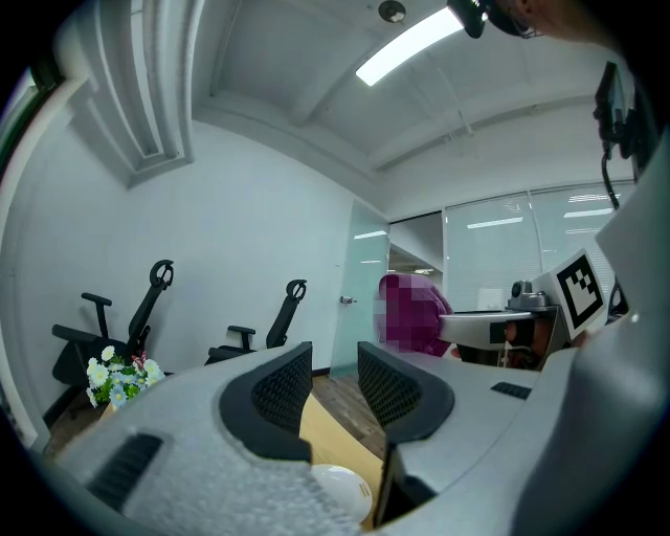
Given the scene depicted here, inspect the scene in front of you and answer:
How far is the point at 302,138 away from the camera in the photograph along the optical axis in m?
1.784

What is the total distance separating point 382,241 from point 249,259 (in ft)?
6.430

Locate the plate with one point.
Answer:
[340,493]

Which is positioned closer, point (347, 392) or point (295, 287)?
point (295, 287)

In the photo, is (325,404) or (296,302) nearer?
(296,302)

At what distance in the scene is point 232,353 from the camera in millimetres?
757

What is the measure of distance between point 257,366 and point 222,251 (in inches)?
57.80

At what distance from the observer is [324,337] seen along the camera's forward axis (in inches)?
68.87

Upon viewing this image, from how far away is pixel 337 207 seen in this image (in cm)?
197.2

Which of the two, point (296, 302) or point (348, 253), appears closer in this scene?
point (296, 302)

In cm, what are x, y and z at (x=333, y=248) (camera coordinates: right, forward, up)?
(-3.0, 190.1, 21.4)

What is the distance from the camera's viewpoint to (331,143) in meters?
2.086

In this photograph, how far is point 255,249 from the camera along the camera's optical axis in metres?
1.369

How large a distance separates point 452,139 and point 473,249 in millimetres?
1703

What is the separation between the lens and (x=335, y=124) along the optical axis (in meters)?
1.936

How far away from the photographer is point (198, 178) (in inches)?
41.12

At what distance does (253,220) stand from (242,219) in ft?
0.351

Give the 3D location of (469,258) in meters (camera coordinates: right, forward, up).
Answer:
(1.644, 1.614, 0.101)
